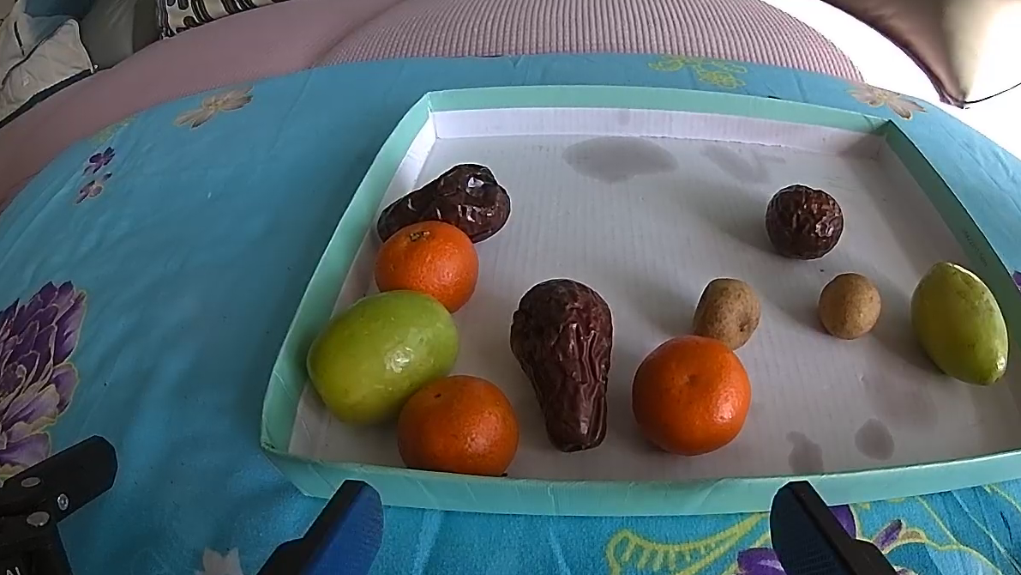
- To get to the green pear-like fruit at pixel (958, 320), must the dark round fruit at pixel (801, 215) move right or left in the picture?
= right
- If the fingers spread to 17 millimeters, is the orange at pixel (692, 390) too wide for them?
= Yes
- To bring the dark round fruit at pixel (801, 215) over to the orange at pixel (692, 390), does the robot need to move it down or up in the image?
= down
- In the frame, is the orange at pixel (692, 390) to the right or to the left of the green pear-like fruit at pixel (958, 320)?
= left
